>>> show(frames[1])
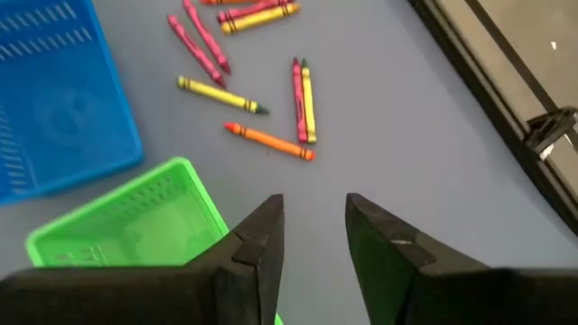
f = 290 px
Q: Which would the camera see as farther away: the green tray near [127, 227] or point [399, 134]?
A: point [399, 134]
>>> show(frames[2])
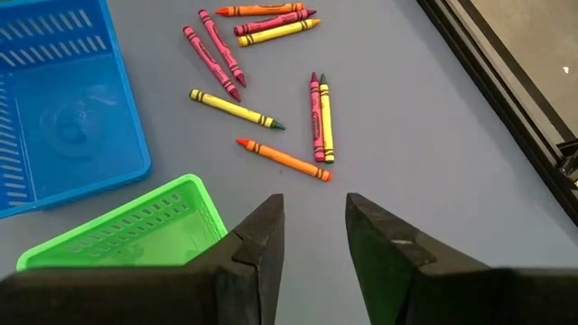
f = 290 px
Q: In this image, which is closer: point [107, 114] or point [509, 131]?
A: point [107, 114]
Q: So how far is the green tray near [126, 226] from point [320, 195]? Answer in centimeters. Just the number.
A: 15.4
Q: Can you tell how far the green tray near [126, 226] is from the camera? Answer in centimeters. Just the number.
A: 20.3
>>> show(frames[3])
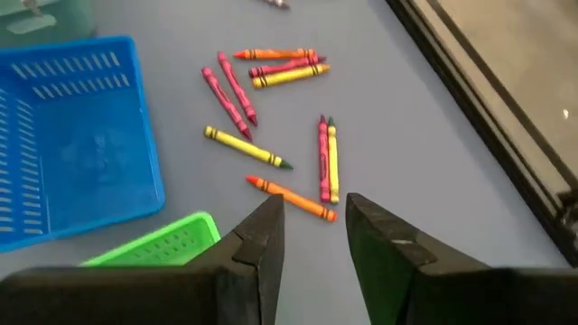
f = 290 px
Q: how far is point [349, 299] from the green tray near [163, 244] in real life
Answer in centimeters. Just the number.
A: 16.1
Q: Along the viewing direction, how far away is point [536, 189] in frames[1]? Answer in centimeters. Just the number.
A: 32.1
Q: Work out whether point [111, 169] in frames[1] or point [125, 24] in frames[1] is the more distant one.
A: point [125, 24] in frames[1]
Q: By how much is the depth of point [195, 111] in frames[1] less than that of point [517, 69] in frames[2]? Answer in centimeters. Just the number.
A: 122.1
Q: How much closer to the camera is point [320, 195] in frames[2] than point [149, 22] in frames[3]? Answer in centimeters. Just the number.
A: 5.2
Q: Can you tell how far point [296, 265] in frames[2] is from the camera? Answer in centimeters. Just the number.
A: 24.5
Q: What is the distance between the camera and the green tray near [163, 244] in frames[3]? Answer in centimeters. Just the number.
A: 21.0
